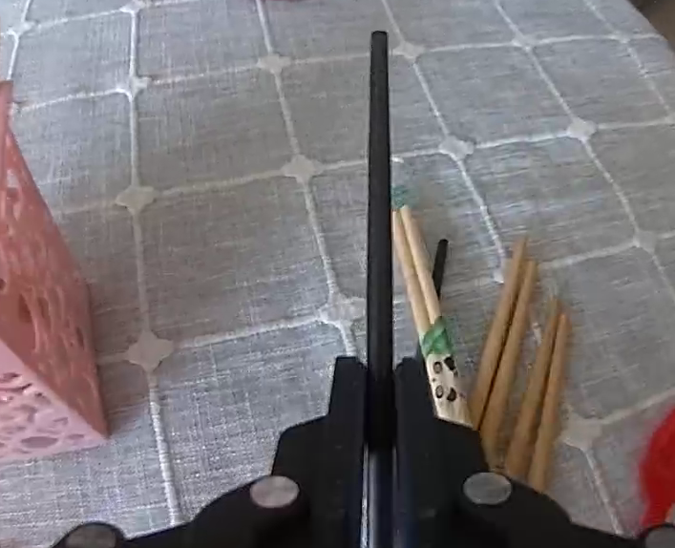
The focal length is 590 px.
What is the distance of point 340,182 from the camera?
0.811 feet

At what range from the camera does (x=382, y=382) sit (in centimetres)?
11.7

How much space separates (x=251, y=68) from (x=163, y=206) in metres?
0.092

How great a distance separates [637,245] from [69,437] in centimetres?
24.0

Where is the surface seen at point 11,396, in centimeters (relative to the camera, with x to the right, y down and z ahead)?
(-8.6, 3.4, 13.6)

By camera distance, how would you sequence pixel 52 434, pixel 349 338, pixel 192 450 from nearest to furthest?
pixel 52 434
pixel 192 450
pixel 349 338

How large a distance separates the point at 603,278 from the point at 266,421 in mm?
149

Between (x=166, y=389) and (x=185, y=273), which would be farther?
(x=185, y=273)

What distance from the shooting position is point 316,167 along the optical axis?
0.250 m

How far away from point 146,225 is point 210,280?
1.48 inches

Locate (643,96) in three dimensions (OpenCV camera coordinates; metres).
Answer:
(0.174, -0.099, 0.291)

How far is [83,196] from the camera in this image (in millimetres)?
234

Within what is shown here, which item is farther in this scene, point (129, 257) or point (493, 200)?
point (493, 200)

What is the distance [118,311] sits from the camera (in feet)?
0.690

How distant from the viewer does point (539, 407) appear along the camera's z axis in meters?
0.198

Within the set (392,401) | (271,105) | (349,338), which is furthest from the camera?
(271,105)

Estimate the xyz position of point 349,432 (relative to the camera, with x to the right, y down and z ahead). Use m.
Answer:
(0.002, 0.026, 0.094)

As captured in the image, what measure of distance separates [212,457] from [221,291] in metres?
0.063

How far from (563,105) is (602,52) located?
0.206 ft

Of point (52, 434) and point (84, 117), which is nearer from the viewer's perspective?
point (52, 434)

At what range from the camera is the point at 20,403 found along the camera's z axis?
14.1cm

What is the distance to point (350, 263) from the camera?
22.8 cm

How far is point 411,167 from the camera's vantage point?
0.254m
